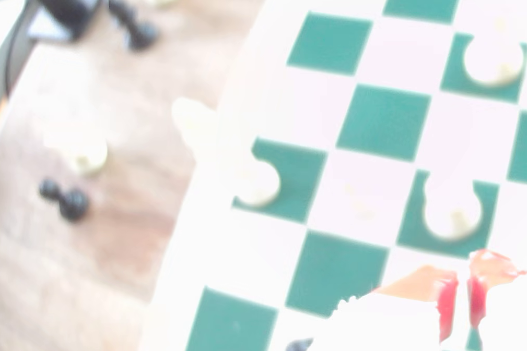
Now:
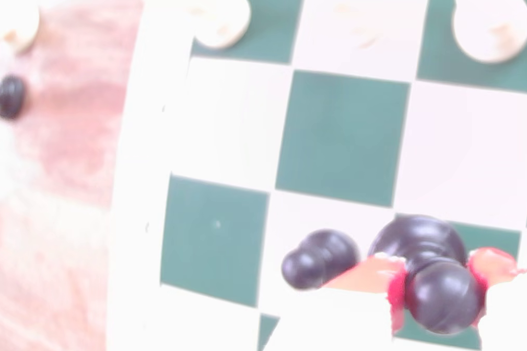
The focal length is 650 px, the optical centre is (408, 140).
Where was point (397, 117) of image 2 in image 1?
[378, 270]
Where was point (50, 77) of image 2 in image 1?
[112, 199]
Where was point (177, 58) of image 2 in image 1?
[220, 206]
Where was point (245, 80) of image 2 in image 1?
[271, 230]
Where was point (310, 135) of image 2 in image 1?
[313, 275]
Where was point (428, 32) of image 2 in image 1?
[406, 214]
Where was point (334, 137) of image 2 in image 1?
[331, 279]
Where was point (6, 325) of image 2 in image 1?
out of view
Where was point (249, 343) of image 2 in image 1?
out of view
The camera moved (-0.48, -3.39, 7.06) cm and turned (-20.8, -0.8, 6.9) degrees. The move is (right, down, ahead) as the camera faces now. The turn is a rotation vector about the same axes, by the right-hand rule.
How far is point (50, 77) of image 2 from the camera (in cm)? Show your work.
Match in image 1: (112, 199)
Lens distortion: too large to triangulate
Depth ≈ 20.8 cm
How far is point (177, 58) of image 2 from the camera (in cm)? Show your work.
Match in image 1: (220, 206)
Lens distortion: too large to triangulate
Depth ≈ 19.8 cm
